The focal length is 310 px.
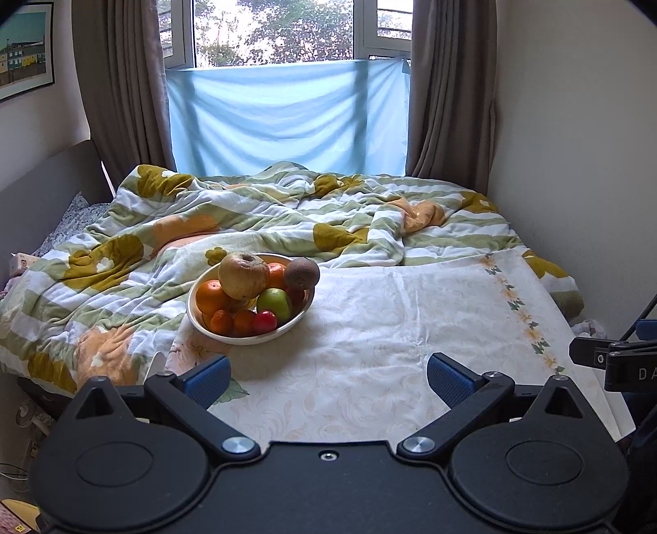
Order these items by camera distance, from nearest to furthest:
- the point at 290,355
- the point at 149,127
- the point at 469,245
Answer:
the point at 290,355
the point at 469,245
the point at 149,127

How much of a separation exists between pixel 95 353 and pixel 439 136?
161.1 cm

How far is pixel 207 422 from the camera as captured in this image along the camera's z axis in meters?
0.069

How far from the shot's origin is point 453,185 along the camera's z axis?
133.4 centimetres

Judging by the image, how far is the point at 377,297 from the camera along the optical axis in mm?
474

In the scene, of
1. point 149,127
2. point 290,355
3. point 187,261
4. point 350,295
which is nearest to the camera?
point 290,355

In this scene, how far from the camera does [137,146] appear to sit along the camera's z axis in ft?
3.908

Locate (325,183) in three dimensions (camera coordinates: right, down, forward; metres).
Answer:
(-0.011, -0.436, 1.238)

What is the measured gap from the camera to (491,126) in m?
1.165

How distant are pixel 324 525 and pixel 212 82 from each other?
67.06 inches

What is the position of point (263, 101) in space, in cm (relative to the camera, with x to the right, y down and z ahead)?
(-32.9, -93.8, 132.1)

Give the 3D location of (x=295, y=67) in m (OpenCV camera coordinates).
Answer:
(-0.160, -1.082, 1.218)

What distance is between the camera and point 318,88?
51.06 inches

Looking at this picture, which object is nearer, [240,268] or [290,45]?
[240,268]

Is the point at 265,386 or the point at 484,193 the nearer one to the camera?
the point at 265,386

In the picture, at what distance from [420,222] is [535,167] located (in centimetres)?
58.0

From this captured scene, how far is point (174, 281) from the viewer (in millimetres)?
768

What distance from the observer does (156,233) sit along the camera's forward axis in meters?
0.885

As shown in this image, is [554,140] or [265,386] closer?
[265,386]

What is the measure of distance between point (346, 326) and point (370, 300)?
67 millimetres

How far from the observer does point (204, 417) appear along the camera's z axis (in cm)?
7.1

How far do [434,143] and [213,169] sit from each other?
1171mm

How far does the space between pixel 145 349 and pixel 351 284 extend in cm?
49.1
